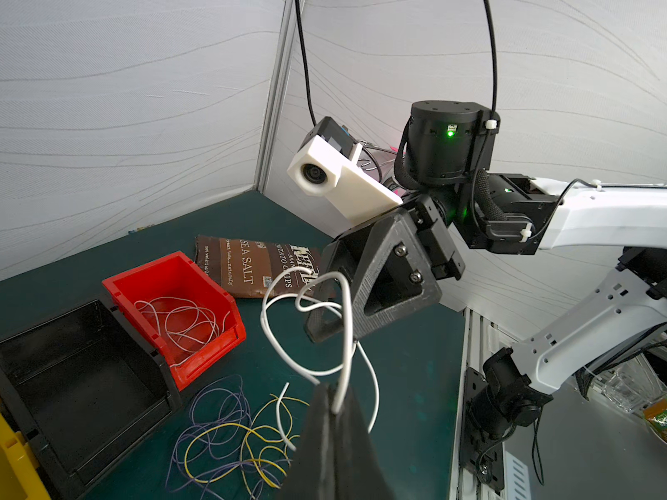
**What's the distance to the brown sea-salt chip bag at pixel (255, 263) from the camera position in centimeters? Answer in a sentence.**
The brown sea-salt chip bag at pixel (255, 263) sits about 60 centimeters away.

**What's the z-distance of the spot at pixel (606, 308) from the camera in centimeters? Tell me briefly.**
Maybe 36 centimeters.

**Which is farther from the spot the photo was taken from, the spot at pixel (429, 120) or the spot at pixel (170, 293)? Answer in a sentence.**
The farther one is the spot at pixel (170, 293).

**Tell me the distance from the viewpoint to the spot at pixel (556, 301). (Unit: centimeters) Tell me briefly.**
Maybe 67 centimeters.

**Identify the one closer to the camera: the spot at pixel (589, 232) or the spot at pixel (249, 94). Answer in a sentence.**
I'd say the spot at pixel (589, 232).

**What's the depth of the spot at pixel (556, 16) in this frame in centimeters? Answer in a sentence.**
That's 49 centimeters.

